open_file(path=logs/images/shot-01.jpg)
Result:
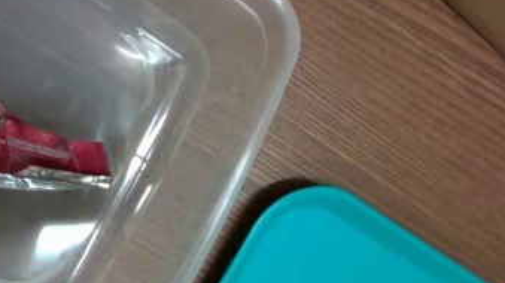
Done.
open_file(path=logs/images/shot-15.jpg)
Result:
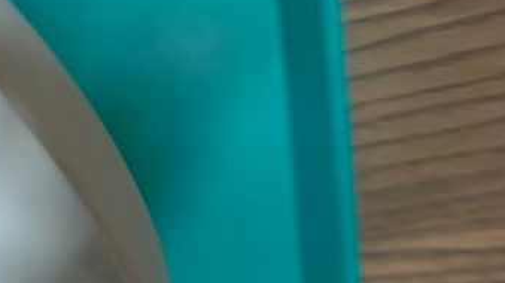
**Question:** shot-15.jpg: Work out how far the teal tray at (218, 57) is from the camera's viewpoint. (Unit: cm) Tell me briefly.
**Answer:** Depth: 17.3 centimetres.

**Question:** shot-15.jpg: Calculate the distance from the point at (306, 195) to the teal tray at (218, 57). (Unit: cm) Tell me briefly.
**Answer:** 5.8 centimetres or so.

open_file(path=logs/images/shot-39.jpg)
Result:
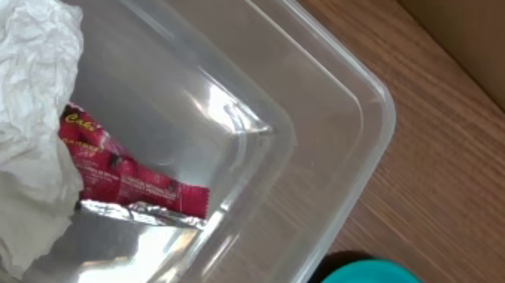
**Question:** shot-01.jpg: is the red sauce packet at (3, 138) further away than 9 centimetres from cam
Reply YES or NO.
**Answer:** YES.

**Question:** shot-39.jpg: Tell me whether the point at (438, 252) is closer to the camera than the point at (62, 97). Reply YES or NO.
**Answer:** NO.

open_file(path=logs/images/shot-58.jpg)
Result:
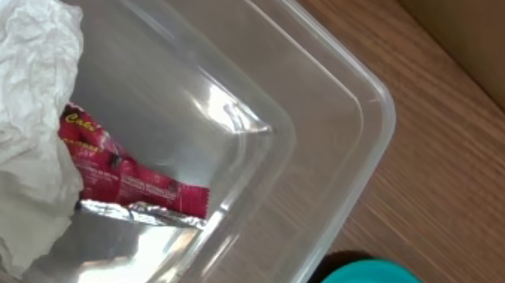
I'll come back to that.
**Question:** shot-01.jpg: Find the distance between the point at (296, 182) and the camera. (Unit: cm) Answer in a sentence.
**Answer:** Its depth is about 30.9 centimetres.

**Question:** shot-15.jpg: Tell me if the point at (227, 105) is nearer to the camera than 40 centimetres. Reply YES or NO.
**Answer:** YES.

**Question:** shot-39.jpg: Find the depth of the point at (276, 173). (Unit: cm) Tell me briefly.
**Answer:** Close to 31.2 centimetres.

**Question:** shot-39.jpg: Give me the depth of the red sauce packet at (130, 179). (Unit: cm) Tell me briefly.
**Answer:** About 24.8 centimetres from the camera.

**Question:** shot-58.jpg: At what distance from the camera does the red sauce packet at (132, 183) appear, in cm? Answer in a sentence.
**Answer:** The red sauce packet at (132, 183) sits about 24.7 centimetres away.

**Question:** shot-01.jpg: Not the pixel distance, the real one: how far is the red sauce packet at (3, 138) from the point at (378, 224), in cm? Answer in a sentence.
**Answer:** It's about 23.0 centimetres.

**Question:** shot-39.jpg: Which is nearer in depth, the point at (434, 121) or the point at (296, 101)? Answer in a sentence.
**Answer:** The point at (296, 101) is closer.

